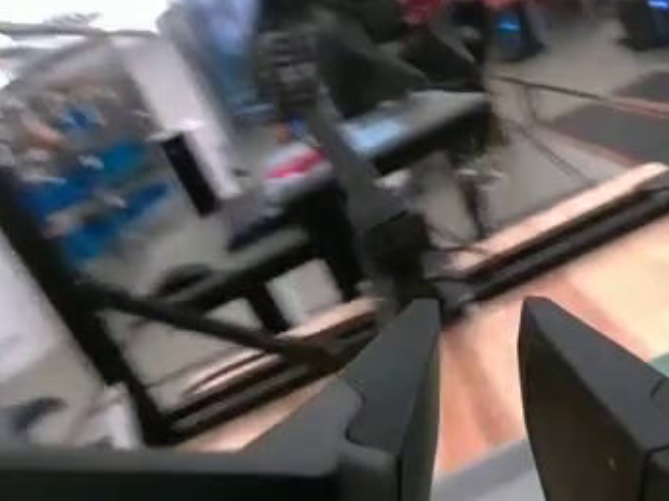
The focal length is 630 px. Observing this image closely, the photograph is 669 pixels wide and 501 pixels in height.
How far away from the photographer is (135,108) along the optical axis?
410.4cm

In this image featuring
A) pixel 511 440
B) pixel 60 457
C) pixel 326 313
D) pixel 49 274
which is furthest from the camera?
pixel 326 313

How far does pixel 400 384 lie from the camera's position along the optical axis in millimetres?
81

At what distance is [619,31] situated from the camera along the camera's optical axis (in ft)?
14.223

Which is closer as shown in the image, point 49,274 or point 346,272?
point 49,274

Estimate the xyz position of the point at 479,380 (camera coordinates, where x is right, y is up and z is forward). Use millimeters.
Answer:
(151, -134, 640)

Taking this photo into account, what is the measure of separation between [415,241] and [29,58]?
12.867 feet

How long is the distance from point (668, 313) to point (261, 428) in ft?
1.544

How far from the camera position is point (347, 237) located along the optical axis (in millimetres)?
1193

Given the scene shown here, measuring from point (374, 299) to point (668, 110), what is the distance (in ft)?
10.797

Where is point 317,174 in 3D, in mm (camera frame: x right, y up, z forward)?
(-28, 142, 1175)

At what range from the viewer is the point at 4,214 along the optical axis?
712 millimetres

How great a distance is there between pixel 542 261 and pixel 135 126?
148.48 inches

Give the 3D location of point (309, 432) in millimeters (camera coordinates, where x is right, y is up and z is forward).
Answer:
(-2, -18, 63)

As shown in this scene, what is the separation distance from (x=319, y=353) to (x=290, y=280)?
0.482m

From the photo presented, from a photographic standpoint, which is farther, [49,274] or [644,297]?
[49,274]

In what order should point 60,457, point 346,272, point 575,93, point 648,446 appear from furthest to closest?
point 575,93 > point 346,272 > point 648,446 > point 60,457

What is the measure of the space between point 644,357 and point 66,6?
4168 mm

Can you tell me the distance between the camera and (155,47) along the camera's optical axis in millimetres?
4015

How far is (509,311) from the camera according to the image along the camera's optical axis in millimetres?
729

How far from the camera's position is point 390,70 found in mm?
426

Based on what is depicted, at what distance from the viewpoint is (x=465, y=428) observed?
583mm
